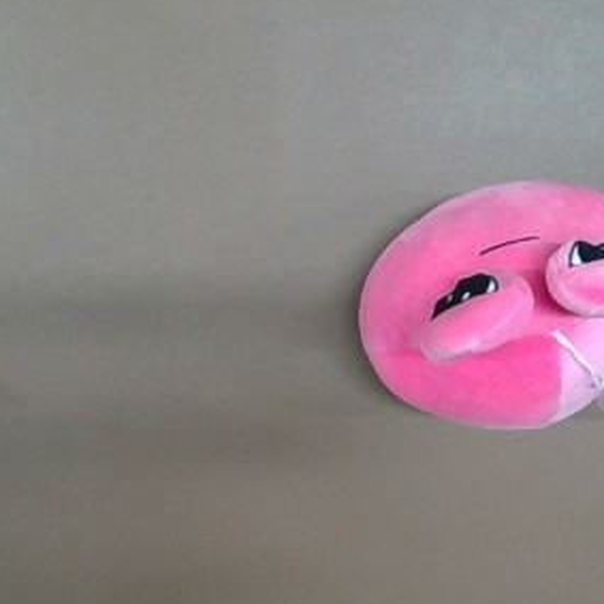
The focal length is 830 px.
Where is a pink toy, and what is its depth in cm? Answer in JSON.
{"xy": [509, 310], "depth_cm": 40.7}
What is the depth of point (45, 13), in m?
0.59
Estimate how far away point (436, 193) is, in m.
0.59
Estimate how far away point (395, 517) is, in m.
0.64
